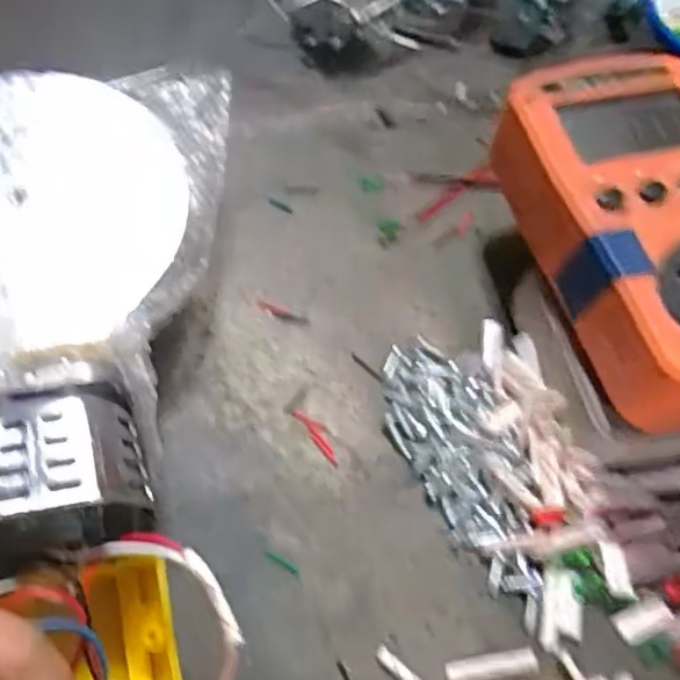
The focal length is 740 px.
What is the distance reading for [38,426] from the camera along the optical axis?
0.202 m

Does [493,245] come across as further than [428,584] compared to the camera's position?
Yes

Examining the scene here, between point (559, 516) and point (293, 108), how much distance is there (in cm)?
21.3

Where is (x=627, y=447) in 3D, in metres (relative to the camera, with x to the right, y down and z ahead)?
(0.091, 0.037, 0.263)

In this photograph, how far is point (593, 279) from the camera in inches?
9.90

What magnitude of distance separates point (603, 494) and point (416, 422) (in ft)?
0.213

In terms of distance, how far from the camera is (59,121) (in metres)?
0.278

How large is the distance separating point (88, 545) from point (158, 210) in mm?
124

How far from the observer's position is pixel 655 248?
0.246 meters

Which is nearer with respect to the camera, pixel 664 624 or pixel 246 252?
pixel 664 624

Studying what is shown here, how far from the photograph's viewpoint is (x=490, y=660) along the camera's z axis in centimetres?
23.6

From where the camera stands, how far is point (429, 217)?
1.083 ft

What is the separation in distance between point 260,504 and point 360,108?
0.198 metres

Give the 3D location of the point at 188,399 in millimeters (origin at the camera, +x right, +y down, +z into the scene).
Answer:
(-58, 23, 270)

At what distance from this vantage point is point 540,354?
0.280 metres

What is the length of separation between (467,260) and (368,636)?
159 millimetres

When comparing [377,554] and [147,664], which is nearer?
[147,664]

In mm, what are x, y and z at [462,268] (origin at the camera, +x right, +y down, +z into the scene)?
(46, -28, 320)

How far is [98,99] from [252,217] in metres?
0.080

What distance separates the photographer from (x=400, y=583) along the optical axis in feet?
0.810

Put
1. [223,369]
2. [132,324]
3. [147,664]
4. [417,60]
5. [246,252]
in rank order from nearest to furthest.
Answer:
[147,664]
[132,324]
[223,369]
[246,252]
[417,60]

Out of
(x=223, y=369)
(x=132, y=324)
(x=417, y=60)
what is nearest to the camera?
(x=132, y=324)

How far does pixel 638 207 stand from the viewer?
25.5 centimetres
